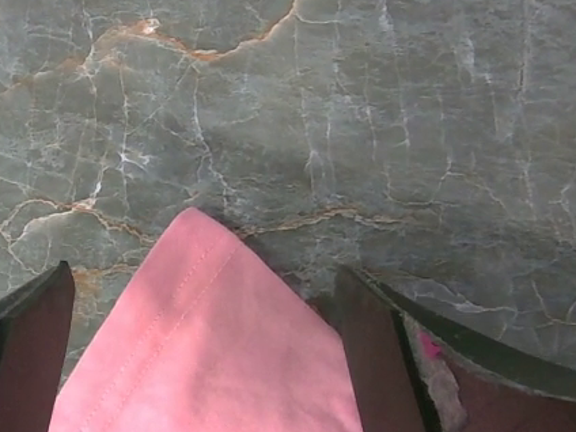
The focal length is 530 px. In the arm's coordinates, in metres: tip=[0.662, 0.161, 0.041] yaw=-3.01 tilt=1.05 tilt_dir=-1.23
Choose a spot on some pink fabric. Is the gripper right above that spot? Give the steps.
Pink fabric: pixel (205, 415)
Going straight down, the gripper lands at: (222, 281)
Gap right in the picture ~ -0.007 m
Gap up in the picture ~ -0.041 m
Picture right, in the arm's axes = (cos(yaw), sin(yaw)) = (cos(-3.01), sin(-3.01)) = (-0.991, -0.131)
Picture up, in the arm's axes = (-sin(yaw), cos(yaw)) = (0.131, -0.991)
Move = gap right * picture right + gap up * picture up = -0.007 * (-0.991, -0.131) + (-0.041) * (0.131, -0.991) = (0.002, 0.042) m
Target = tip + move = (0.662, 0.161) + (0.002, 0.042) = (0.664, 0.203) m
Distance to move = sqrt(0.002**2 + 0.042**2) = 0.042 m
Lined up (within 0.02 m)? 0.042 >= 0.02, so no
